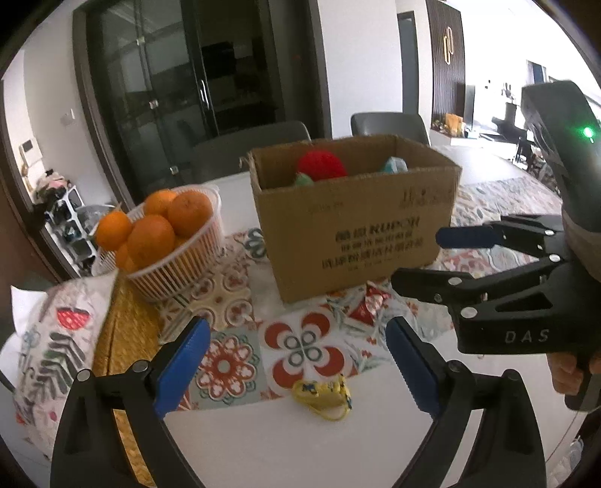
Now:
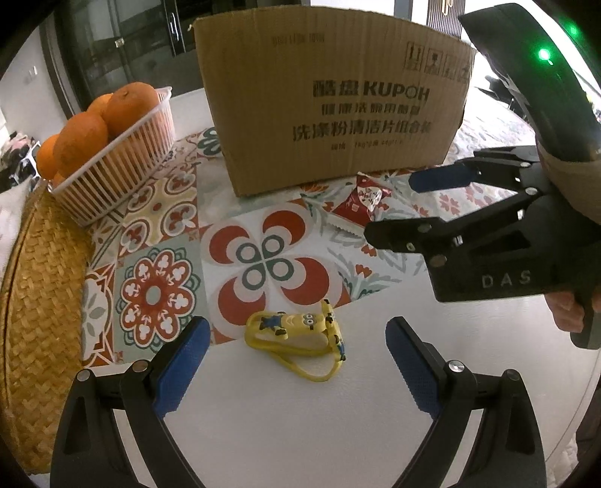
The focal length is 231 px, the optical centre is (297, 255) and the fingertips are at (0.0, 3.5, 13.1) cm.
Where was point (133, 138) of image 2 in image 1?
[197, 242]
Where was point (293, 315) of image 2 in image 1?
[321, 383]
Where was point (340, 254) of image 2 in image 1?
[352, 344]
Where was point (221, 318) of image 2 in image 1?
[274, 383]
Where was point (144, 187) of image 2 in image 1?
[204, 279]
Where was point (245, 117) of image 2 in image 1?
[291, 257]
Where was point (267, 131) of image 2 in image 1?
[305, 264]
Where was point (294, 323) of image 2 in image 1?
[322, 387]
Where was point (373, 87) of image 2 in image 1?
[376, 228]
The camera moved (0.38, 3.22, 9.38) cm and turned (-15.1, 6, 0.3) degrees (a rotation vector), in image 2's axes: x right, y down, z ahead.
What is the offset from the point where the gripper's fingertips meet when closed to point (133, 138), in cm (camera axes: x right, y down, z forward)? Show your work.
Same point in image 1: (197, 242)
Lens distortion: too large to triangulate
Estimated depth ≈ 17.4 cm
Right of the camera ≈ -17.2 cm
Down from the camera ≈ -12.3 cm
From the fingertips = (right, down, depth) - fingertips = (-17.2, -12.3, 17.4) - (0.0, 3.5, 13.1) = (-17.2, -15.8, 4.3) cm
Between the fingers? no
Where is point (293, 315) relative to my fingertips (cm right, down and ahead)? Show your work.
Same point in image 1: (321, 383)
Lens distortion: too large to triangulate
Estimated depth ≈ 12.0 cm
Right of the camera = (x - centre x) * depth / focal length = (293 - 297) * 12.0 / 231 = -0.2 cm
Down from the camera = (y - centre y) * depth / focal length = (315 - 255) * 12.0 / 231 = 3.1 cm
From the fingertips = (right, down, depth) - fingertips = (-0.2, 3.1, 12.0) - (0.0, 3.5, 13.1) = (-0.2, -0.4, -1.1) cm
Between the fingers? yes
